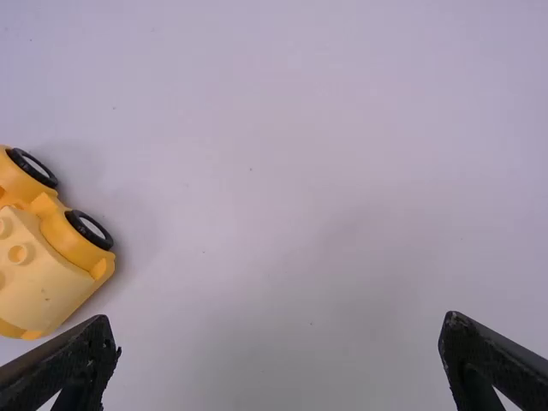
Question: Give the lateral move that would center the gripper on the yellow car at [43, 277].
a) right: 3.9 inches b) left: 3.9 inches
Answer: b) left: 3.9 inches

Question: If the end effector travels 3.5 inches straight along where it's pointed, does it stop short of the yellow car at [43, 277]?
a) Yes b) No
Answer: b) No

